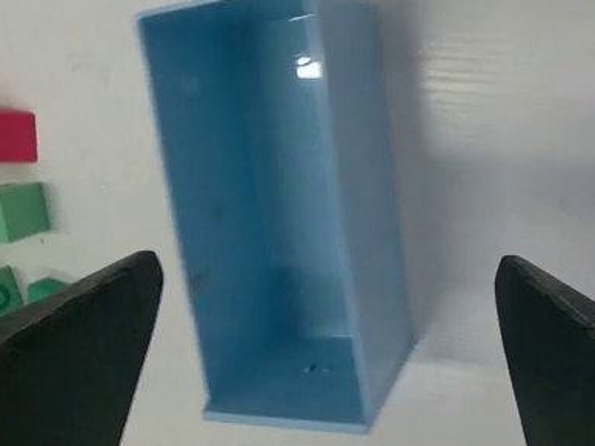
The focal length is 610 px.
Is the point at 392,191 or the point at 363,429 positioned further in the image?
the point at 392,191

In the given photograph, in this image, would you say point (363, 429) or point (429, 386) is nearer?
point (363, 429)

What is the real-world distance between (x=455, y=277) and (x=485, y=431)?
78 millimetres

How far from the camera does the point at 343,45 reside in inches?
8.94

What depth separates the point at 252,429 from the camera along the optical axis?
34.9 cm

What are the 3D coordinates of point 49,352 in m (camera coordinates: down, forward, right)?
(0.021, 0.102, -0.040)

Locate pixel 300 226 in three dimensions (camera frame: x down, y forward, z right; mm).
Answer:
(2, 302, 2)

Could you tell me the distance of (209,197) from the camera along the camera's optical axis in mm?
269

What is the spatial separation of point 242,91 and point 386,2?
82mm

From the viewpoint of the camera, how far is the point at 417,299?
286mm

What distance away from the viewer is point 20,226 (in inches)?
14.17

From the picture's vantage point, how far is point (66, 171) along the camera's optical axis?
1.186 feet

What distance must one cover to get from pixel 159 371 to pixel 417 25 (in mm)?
246

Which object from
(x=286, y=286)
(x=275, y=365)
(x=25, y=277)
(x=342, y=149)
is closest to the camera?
(x=342, y=149)

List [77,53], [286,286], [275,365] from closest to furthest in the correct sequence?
[275,365] < [286,286] < [77,53]

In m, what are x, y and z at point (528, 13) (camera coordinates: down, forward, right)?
(-0.086, 0.235, 0.094)

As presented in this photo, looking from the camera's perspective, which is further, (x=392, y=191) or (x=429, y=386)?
(x=429, y=386)

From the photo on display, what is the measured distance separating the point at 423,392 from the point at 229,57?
18.7cm

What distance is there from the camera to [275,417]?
0.24 m

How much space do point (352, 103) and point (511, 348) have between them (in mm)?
129

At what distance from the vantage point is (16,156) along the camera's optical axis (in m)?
0.36

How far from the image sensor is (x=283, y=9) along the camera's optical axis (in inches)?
9.89

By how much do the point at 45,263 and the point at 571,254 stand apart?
30.5 centimetres
